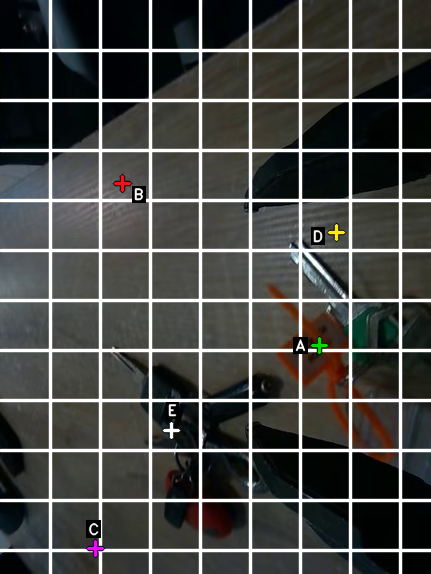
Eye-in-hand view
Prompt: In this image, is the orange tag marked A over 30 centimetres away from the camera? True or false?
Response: false

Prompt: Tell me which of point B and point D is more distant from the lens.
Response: point B

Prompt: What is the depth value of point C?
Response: 39.5 centimetres

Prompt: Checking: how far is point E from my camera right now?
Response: 20.8 centimetres

